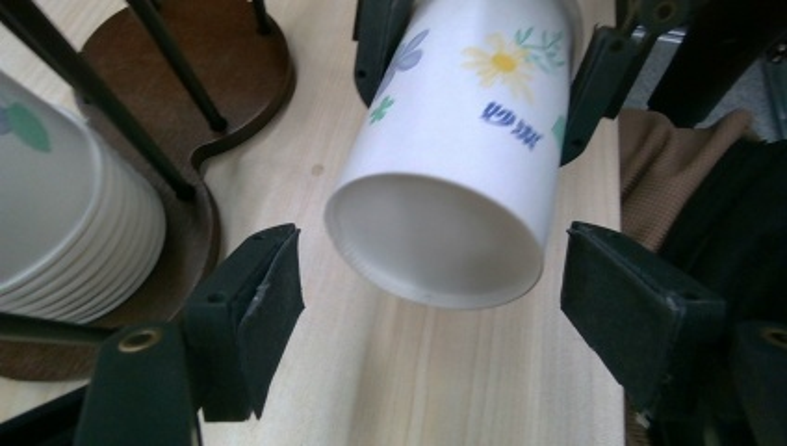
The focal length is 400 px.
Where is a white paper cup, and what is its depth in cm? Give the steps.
Position in the image: (438, 209)
Opposite edges: (361, 133), (558, 162)
Apparent size = sqrt((558 - 361)^2 + (162 - 133)^2) = 199 px
Physical size ≈ 4.6 cm
Distance = focal length * physical size / apparent size = 400 * 4.6 / 199 = 9.2 cm
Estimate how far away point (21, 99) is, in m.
0.108
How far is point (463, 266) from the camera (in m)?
0.100
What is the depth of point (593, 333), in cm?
8.7
